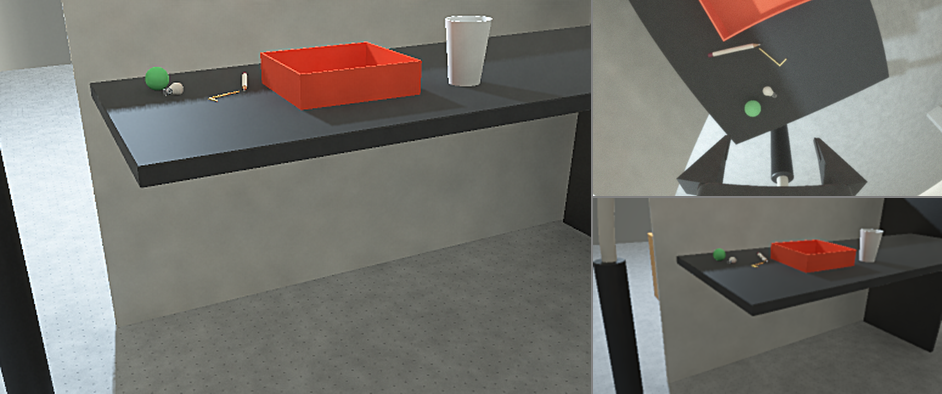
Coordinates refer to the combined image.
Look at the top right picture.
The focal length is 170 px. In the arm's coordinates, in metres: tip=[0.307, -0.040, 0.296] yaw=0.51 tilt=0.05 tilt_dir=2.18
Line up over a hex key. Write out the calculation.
Hex key: pixel (772, 58)
Where the gripper would land: (770, 53)
Error right in the picture ≈ 0.007 m
Error up in the picture ≈ -0.013 m
Picture right, in the arm's axes = (cos(yaw), sin(yaw)) = (cos(0.51), sin(0.51)) = (0.873, 0.488)
Picture up, in the arm's axes = (-sin(yaw), cos(yaw)) = (-0.488, 0.873)
Move = error right × picture right + error up × picture up = 0.007 × (0.873, 0.488) + (-0.013) × (-0.488, 0.873) = (0.012, -0.008) m
Goal = tip + move = (0.307, -0.040) + (0.012, -0.008) = (0.319, -0.048) m
Distance to move = √(0.012² + (-0.008)²) = 0.014 m
Lined up before moving (within 0.02 m)? 0.014 < 0.02, so yes
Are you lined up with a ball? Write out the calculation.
Ball: pixel (753, 108)
Where the gripper would land: (770, 53)
Error right in the picture ≈ -0.036 m
Error up in the picture ≈ -0.132 m
Picture right, in the arm's axes = (cos(yaw), sin(yaw)) = (cos(0.51), sin(0.51)) = (0.873, 0.488)
Picture up, in the arm's axes = (-sin(yaw), cos(yaw)) = (-0.488, 0.873)
Move = error right × picture right + error up × picture up = -0.036 × (0.873, 0.488) + (-0.132) × (-0.488, 0.873) = (0.033, -0.133) m
Goal = tip + move = (0.307, -0.040) + (0.033, -0.133) = (0.340, -0.173) m
Distance to move = √(0.033² + (-0.133)²) = 0.137 m
Lined up (within 0.02 m)? 0.137 ≥ 0.02, so no
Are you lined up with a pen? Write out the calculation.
Pen: pixel (732, 50)
Where the gripper would land: (770, 53)
Error right in the picture ≈ -0.087 m
Error up in the picture ≈ 0.009 m
Picture right, in the arm's axes = (cos(yaw), sin(yaw)) = (cos(0.51), sin(0.51)) = (0.873, 0.488)
Picture up, in the arm's axes = (-sin(yaw), cos(yaw)) = (-0.488, 0.873)
Move = error right × picture right + error up × picture up = -0.087 × (0.873, 0.488) + 0.009 × (-0.488, 0.873) = (-0.080, -0.035) m
Goal = tip + move = (0.307, -0.040) + (-0.080, -0.035) = (0.227, -0.075) m
Distance to move = √((-0.080)² + (-0.035)²) = 0.087 m
Lined up (within 0.02 m)? 0.087 ≥ 0.02, so no
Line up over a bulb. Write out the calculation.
Bulb: pixel (769, 92)
Where the gripper would land: (770, 53)
Error right in the picture ≈ 0.002 m
Error up in the picture ≈ -0.093 m
Picture right, in the arm's axes = (cos(yaw), sin(yaw)) = (cos(0.51), sin(0.51)) = (0.873, 0.488)
Picture up, in the arm's axes = (-sin(yaw), cos(yaw)) = (-0.488, 0.873)
Move = error right × picture right + error up × picture up = 0.002 × (0.873, 0.488) + (-0.093) × (-0.488, 0.873) = (0.047, -0.080) m
Goal = tip + move = (0.307, -0.040) + (0.047, -0.080) = (0.354, -0.120) m
Distance to move = √(0.047² + (-0.080)²) = 0.093 m
Lined up before moving (within 0.02 m)? 0.093 ≥ 0.02, so no
